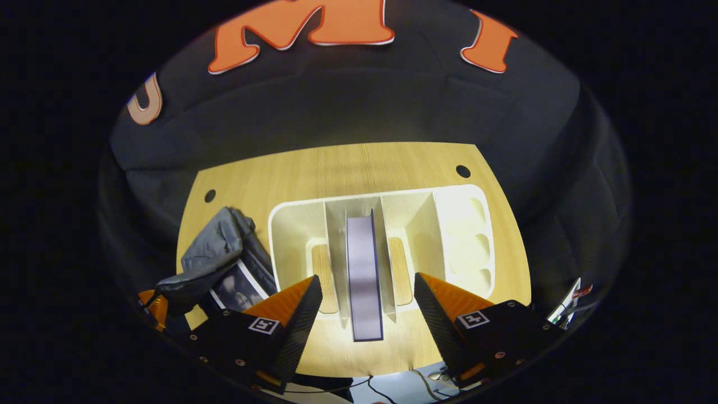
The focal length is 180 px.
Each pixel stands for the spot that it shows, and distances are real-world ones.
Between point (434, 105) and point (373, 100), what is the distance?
20.0 cm

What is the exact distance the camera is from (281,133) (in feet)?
1.57

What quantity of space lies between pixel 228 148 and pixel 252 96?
0.26m

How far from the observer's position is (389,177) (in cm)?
51.3

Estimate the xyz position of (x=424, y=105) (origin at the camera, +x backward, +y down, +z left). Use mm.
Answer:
(-442, -354, -198)

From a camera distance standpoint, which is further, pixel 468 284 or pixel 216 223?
pixel 216 223

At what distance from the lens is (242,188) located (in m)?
0.50

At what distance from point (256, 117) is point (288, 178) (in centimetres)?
24.2

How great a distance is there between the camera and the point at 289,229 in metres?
0.30

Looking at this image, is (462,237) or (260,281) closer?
(462,237)

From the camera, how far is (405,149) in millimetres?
571

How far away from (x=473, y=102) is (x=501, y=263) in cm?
58.9

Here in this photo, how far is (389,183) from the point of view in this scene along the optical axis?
1.652ft

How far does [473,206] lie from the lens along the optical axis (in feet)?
0.85

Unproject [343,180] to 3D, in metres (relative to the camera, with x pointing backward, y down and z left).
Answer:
(-0.510, -0.083, 0.049)

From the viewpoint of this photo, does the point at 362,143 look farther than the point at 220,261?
Yes

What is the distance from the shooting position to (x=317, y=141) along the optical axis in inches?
21.57

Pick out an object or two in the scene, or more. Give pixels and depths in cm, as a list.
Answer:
- bookshelf (449,224): 25.9 cm
- counter (336,168): 53.2 cm
